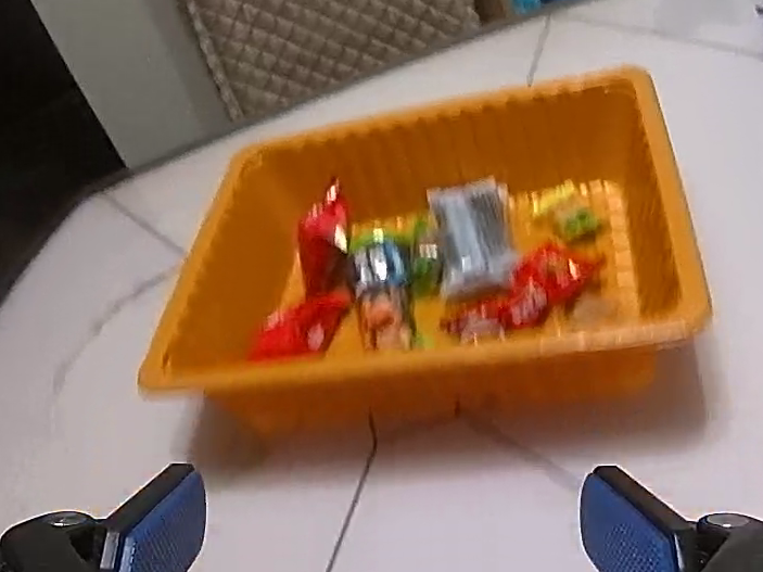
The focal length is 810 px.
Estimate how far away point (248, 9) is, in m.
1.21
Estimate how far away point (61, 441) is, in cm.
49.2
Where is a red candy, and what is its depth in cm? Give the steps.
Pixel: (301, 330)
Opposite edges: (253, 343), (343, 316)
Size in the image = sqrt((343 - 253)^2 + (343 - 316)^2) = 94 px
True size: about 5.7 cm
Depth = focal length * true size / size in the image = 810 * 5.7 / 94 = 49.1 cm
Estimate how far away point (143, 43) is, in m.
1.47
